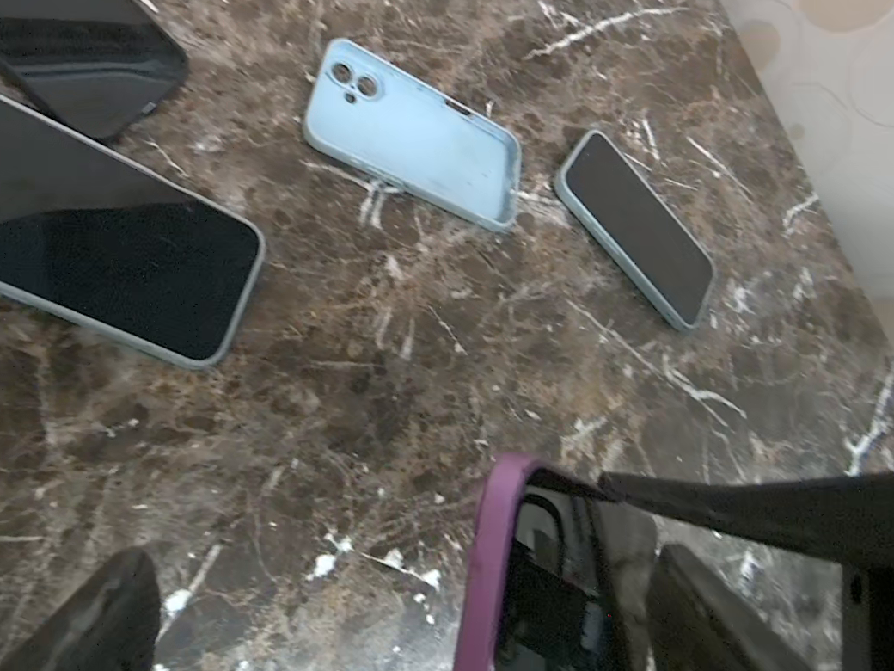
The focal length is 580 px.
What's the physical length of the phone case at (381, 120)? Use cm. About 15.2cm
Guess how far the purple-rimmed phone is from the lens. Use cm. About 11.9cm
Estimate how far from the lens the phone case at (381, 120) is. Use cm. About 36.7cm
